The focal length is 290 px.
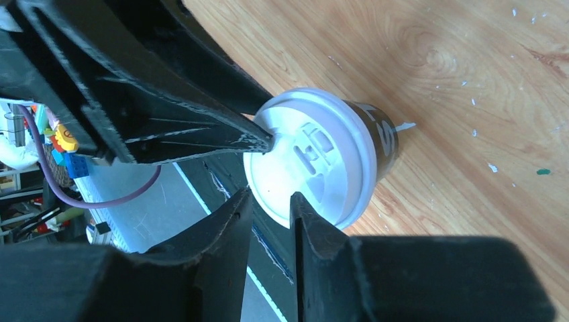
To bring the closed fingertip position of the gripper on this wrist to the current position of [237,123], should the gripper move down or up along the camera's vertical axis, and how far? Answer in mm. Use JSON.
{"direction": "up", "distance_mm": 37}

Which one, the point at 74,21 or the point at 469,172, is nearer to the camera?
the point at 74,21

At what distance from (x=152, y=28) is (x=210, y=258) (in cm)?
13.1

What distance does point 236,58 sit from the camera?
32.1cm

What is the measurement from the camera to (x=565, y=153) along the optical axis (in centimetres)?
16.9

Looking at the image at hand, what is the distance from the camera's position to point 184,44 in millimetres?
154

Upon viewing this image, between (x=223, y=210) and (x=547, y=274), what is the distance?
21.7cm

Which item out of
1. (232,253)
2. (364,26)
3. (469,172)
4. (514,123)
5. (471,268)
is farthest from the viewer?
(364,26)

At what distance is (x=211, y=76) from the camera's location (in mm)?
170

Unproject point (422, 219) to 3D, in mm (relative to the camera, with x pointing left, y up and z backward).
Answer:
(-113, -48, -230)

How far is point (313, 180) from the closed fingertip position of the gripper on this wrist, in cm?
2.7

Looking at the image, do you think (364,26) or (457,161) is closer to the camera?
(457,161)

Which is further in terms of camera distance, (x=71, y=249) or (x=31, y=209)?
(x=31, y=209)

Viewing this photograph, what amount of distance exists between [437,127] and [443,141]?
12 mm

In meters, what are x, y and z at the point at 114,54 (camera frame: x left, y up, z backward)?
(0.064, 0.040, -0.109)

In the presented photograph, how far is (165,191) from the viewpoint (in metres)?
0.486

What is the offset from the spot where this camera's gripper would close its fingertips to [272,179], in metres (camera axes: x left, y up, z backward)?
(0.000, 0.006, -0.029)

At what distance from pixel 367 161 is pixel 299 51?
160 millimetres

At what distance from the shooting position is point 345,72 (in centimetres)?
24.4

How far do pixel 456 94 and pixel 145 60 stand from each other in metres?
0.194

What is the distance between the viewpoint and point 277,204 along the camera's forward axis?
0.179 metres

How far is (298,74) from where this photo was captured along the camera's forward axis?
0.275 meters

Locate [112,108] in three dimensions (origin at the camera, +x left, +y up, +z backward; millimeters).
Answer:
(78, 24, -132)

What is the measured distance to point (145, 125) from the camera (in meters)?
0.153

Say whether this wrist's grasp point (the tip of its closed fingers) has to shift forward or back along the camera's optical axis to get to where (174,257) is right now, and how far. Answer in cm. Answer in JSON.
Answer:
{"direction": "back", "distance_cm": 8.4}

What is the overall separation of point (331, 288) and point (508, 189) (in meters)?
0.207

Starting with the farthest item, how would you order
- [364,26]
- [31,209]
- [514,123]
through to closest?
[31,209]
[364,26]
[514,123]
